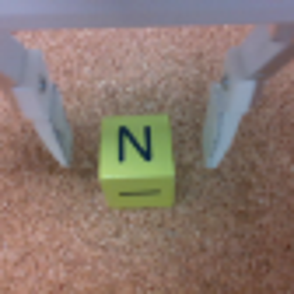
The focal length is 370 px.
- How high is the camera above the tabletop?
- Roughly 7.1 inches
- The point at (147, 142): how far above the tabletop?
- Roughly 1.5 inches
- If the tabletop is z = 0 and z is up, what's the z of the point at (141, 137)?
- Roughly 1.5 inches
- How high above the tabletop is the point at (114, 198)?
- Roughly 0.6 inches
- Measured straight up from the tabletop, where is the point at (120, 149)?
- Roughly 1.5 inches
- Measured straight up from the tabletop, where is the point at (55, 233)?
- Roughly 0.0 inches
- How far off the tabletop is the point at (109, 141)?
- Roughly 1.5 inches
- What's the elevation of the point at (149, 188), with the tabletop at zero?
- Roughly 0.9 inches
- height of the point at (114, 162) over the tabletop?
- Roughly 1.4 inches
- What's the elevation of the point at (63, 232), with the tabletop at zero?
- Roughly 0.0 inches
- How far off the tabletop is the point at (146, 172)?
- Roughly 1.4 inches
